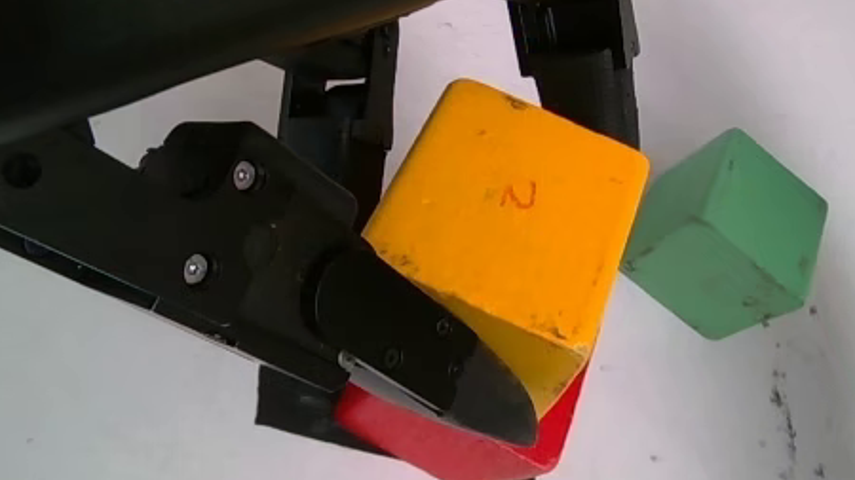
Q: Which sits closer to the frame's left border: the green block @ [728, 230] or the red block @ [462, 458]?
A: the red block
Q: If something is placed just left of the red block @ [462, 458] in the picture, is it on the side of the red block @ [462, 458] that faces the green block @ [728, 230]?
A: no
